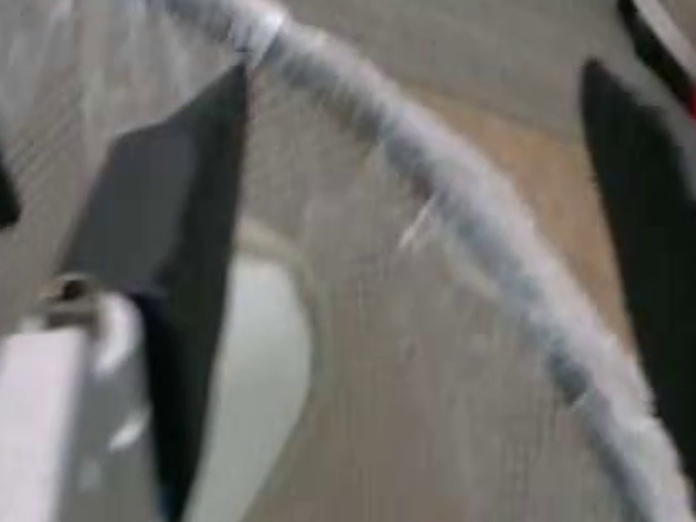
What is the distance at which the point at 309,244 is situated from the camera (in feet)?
0.679

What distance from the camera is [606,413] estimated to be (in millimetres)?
197

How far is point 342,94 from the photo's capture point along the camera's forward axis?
198mm

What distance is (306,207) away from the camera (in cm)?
20.4

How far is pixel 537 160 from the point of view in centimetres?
108.4

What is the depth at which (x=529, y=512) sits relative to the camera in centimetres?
21.1

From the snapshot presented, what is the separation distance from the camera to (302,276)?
0.684 feet

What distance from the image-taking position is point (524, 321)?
0.668ft

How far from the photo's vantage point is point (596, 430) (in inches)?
7.80
